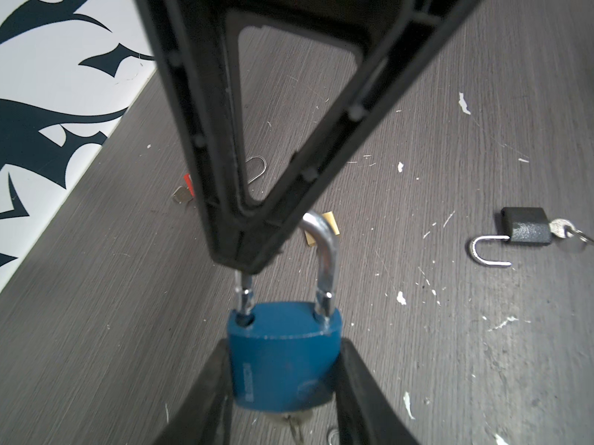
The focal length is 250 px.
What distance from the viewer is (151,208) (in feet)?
1.137

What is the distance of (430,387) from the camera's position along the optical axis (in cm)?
20.9

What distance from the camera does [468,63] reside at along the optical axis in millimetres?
334

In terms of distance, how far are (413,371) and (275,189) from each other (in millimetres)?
221

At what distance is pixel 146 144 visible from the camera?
408 millimetres

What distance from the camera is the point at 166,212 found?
33.7 centimetres

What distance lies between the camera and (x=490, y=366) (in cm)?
20.8

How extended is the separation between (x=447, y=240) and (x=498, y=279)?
48mm

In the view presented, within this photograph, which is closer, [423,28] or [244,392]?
[423,28]

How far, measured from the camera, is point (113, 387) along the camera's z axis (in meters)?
0.256

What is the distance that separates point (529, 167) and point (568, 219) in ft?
0.185

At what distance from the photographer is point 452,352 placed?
8.49 inches

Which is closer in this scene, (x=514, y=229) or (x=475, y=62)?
(x=514, y=229)

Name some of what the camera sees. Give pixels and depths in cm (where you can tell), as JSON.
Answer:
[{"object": "key", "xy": [293, 422]}, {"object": "blue padlock", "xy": [281, 369], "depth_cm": 8.1}]

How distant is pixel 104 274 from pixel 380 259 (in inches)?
13.54

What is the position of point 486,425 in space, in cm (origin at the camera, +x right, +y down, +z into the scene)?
(13.6, 13.8, 19.5)

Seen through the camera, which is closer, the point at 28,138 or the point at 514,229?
the point at 514,229

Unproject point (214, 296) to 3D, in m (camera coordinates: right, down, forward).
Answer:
(-0.092, 0.076, 0.273)
